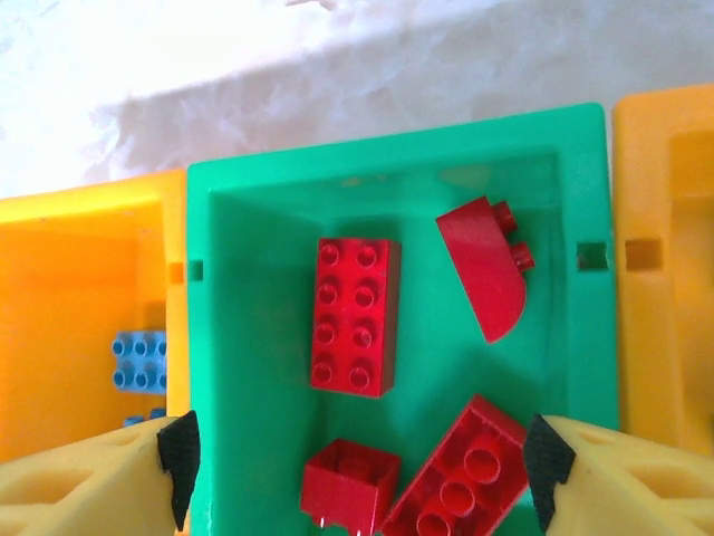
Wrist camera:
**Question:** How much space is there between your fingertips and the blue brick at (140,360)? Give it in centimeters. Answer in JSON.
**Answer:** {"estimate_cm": 17.3}

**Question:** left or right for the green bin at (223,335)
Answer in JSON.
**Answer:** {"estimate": "left"}

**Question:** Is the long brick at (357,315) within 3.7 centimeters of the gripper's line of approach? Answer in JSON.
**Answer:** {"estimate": true}

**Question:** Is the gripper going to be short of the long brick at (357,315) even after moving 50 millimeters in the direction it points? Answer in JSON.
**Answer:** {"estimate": true}

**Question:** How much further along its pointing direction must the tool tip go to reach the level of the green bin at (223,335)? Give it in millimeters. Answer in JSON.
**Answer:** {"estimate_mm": 50}

